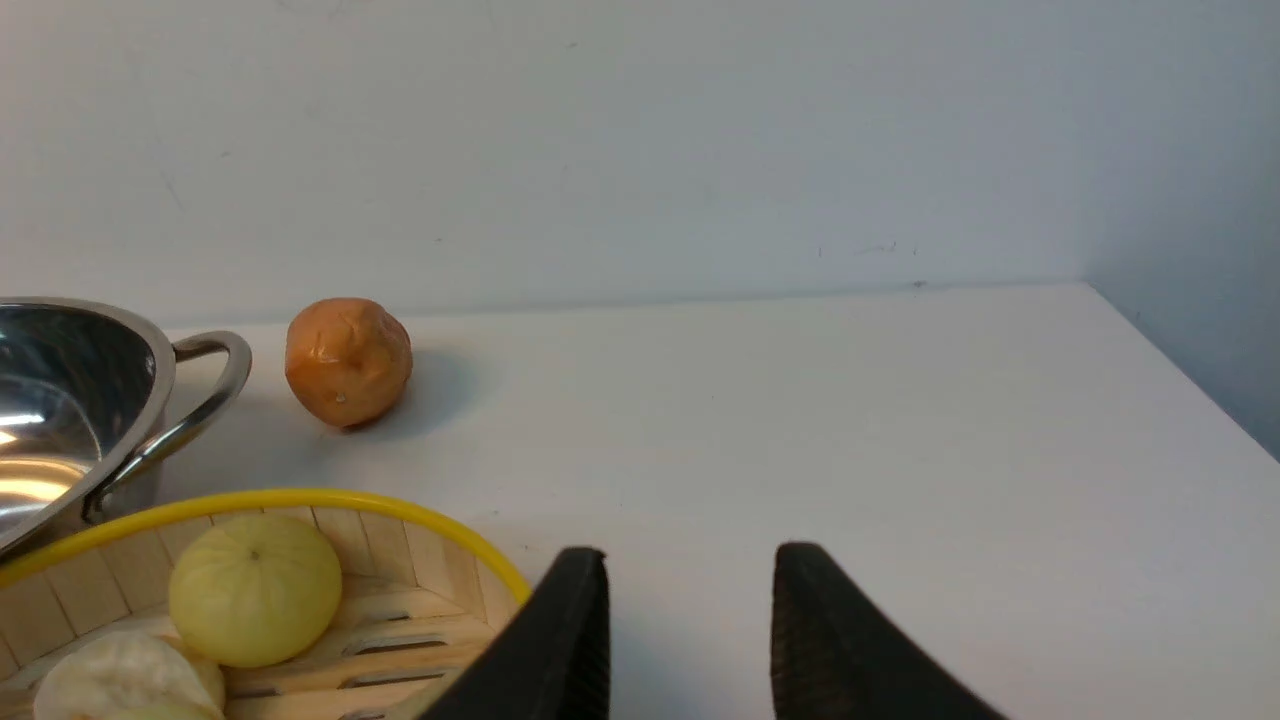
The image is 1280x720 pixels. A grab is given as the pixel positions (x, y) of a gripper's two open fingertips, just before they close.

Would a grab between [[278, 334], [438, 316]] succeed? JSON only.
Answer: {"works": false, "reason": "misses"}

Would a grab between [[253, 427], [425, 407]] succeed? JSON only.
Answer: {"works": false, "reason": "misses"}

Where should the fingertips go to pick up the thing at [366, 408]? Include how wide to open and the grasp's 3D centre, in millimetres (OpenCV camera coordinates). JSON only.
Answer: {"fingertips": [[271, 378], [429, 360]], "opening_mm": 79, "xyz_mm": [-159, -4, 471]}

